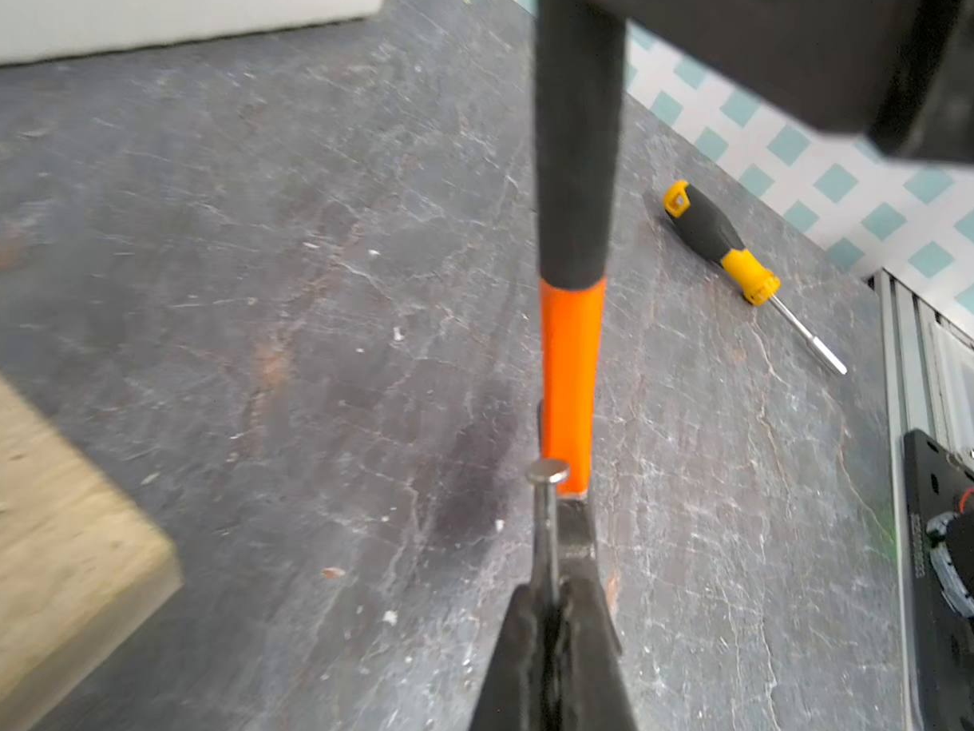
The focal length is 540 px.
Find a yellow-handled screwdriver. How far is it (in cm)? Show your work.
Position in the image: (700, 220)
Edges: (667, 191), (846, 370)
Size in pixels = sqrt((846 - 667)^2 + (370 - 191)^2) = 253 px
Physical size ≈ 18.4 cm
Distance from the camera = focal length * physical size / size in pixels = 540 * 18.4 / 253 = 39.3 cm
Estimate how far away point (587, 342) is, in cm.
12.9
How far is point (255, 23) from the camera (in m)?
0.310
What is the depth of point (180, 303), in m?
0.218
